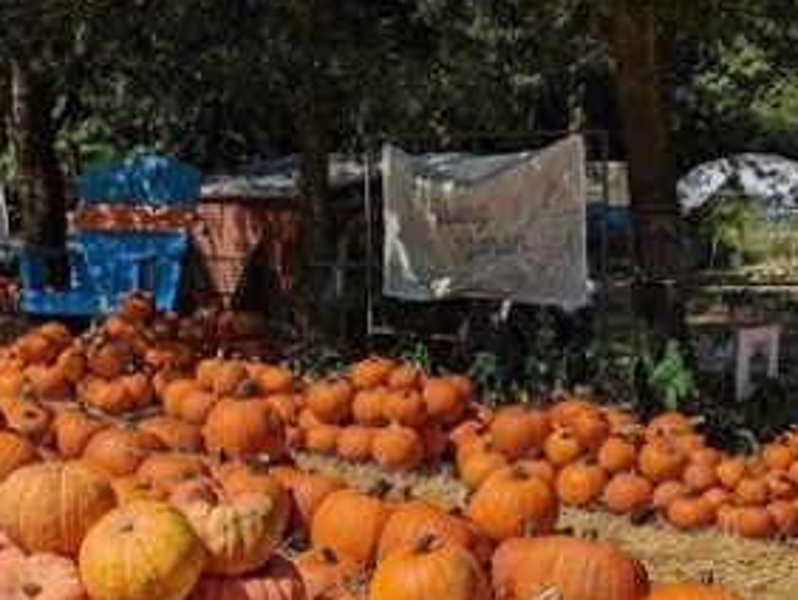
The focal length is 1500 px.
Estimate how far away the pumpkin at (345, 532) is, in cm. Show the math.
Edges: (370, 491), (346, 572)
Real size ≈ 30.0 cm
Size in the image = sqrt((370 - 346)^2 + (572 - 491)^2) = 84 px
Depth = focal length * real size / size in the image = 1500 * 30.0 / 84 = 535.7 cm
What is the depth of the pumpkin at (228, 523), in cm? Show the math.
Edges: (170, 500), (279, 500)
Real size ≈ 31.9 cm
Size in the image = 279 - 170 = 109 px
Depth = focal length * real size / size in the image = 1500 * 31.9 / 109 = 439.0 cm
